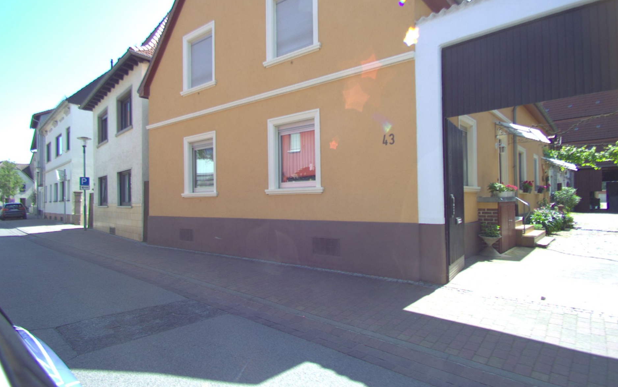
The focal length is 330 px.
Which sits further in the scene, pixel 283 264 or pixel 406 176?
pixel 283 264

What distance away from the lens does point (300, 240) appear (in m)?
7.28

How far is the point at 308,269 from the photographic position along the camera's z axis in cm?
705

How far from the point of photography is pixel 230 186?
8719mm

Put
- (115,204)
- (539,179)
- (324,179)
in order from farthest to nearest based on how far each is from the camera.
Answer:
(539,179)
(115,204)
(324,179)

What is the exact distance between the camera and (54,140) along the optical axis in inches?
1092

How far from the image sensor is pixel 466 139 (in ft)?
18.0

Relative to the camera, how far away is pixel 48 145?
97.1 ft

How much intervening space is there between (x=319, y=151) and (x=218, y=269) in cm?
430

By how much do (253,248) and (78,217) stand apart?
19.9m

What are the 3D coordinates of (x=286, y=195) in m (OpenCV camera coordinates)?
(-0.56, 0.04, 8.23)

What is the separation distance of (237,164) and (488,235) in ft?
21.7

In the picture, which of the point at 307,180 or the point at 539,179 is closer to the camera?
the point at 307,180

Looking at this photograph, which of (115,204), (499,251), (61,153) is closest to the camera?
(499,251)

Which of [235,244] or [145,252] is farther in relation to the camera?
[145,252]

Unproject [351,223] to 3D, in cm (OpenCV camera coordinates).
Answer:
(84, 59, 656)

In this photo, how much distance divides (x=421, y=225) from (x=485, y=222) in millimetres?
3455

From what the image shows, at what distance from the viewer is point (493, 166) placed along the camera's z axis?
31.4 feet

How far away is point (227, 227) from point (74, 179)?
19469 millimetres

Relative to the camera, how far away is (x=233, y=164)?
8696mm

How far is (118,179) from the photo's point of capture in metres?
14.0

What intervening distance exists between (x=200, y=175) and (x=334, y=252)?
5.69 meters

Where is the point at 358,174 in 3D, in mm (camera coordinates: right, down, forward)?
(980, -361, 6525)
